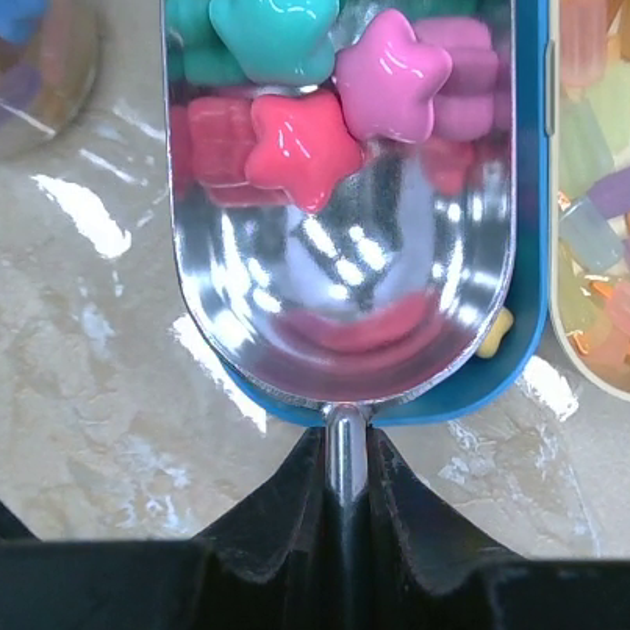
If this photo were mirrored horizontally, which would appear on the right, the teal star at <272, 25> or the pink star-shaped candy at <391, 75>? -> the teal star
To decrease the gap between the pink star-shaped candy at <391, 75> and the teal star by moving only the pink star-shaped candy at <391, 75>, do I sweep it left or right in the image? -> left
